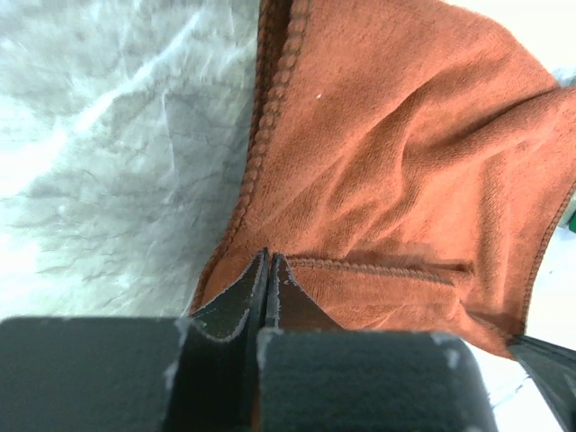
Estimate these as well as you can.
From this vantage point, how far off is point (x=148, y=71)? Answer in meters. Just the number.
0.110
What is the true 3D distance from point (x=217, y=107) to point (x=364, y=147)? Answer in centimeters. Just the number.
7.1
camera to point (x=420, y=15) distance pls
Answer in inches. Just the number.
5.4
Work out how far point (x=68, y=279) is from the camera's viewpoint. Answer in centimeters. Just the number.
13.0
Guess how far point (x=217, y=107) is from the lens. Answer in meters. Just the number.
0.126
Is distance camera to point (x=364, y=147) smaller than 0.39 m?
Yes
